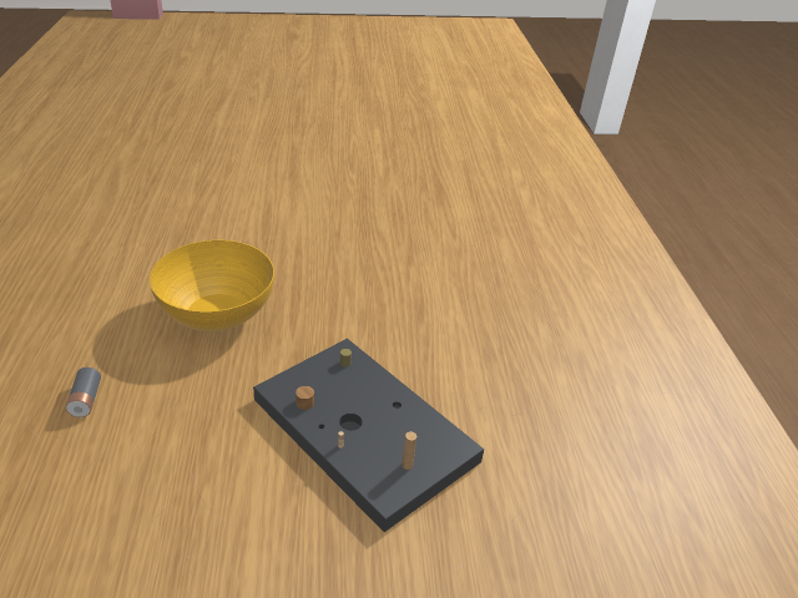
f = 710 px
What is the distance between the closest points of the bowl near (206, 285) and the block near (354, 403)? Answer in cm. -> 8
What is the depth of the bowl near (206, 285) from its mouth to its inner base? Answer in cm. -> 6
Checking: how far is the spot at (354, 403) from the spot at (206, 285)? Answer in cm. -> 28
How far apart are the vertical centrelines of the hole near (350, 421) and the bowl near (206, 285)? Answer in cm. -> 25
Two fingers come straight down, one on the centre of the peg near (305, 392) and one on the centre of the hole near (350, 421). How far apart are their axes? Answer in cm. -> 5
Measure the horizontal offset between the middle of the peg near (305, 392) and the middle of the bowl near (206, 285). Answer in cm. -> 20
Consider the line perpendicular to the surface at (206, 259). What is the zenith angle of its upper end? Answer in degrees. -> 65
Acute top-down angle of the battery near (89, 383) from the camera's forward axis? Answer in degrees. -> 10
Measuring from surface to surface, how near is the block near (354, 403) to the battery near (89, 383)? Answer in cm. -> 17
